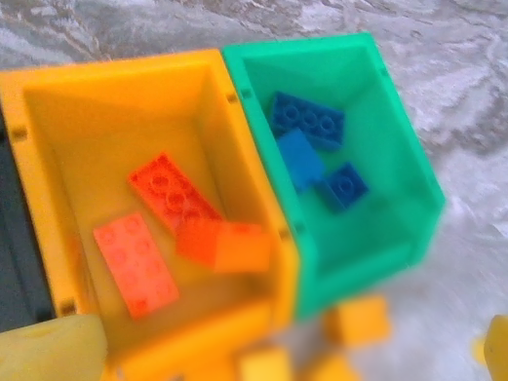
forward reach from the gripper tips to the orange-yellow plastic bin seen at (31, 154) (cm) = 10.4
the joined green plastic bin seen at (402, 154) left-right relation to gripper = right
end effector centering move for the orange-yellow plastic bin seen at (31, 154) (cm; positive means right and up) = (-12.7, +1.0)
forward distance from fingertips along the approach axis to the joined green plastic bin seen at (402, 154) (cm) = 20.0
